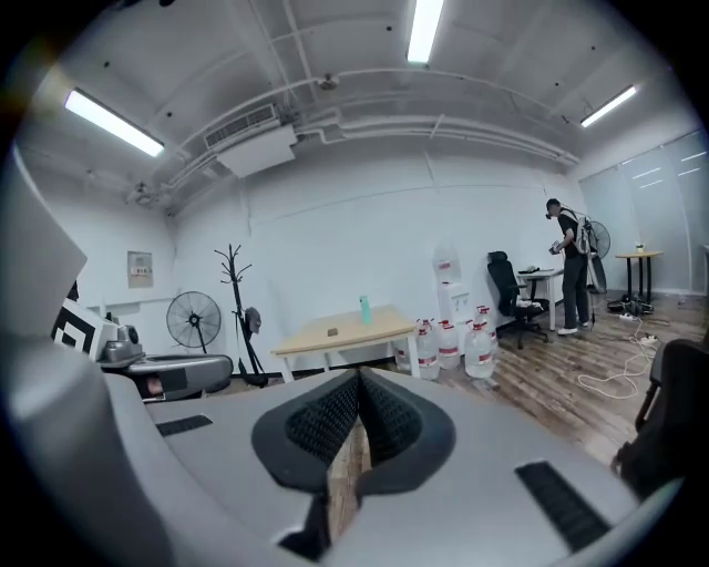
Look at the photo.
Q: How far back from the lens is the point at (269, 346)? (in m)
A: It's about 2.31 metres away.
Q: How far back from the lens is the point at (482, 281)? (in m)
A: It's about 2.24 metres away.
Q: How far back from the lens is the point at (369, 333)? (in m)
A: It's about 1.19 metres away.
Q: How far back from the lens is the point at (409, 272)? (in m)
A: It's about 2.25 metres away.
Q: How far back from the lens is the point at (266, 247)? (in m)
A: It's about 2.30 metres away.
